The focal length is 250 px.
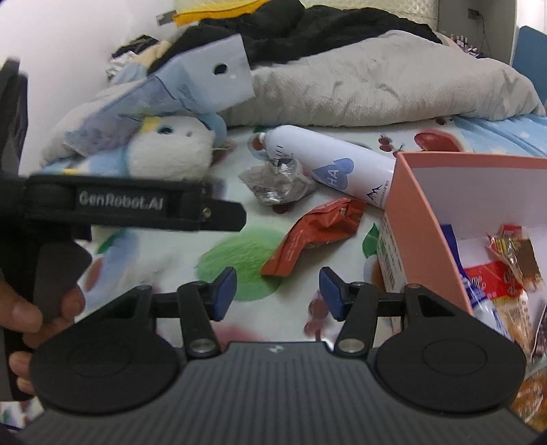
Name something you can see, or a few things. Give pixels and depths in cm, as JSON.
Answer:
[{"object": "orange box", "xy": [415, 219], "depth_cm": 14.6}, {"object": "blue carton", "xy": [204, 85], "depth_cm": 29.4}, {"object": "white bottle", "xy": [328, 160], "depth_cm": 28.8}, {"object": "fruit-print sheet", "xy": [236, 259], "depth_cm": 26.2}]

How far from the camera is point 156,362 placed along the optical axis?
0.152ft

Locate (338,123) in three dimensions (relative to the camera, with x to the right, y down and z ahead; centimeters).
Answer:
(10.2, -14.8, 40.0)

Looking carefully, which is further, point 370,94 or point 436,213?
point 370,94

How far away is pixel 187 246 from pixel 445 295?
26.1cm

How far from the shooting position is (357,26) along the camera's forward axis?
20.98 inches

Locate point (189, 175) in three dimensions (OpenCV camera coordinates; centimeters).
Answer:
(-11.0, -4.5, 30.0)

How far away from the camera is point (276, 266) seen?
0.743ft

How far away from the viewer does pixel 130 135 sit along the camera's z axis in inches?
12.21

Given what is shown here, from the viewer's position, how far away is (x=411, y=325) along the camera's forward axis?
60mm

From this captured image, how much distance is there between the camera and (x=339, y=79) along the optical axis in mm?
414

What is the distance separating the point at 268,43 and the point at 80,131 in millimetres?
409

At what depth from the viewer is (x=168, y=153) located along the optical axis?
0.914 ft

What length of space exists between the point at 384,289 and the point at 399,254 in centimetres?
5.9

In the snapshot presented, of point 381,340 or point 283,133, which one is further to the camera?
point 283,133

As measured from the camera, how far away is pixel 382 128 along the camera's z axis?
1.320 feet

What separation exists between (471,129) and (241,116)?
460 mm

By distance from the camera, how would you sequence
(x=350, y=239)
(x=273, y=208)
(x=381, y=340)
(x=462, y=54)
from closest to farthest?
1. (x=381, y=340)
2. (x=350, y=239)
3. (x=273, y=208)
4. (x=462, y=54)
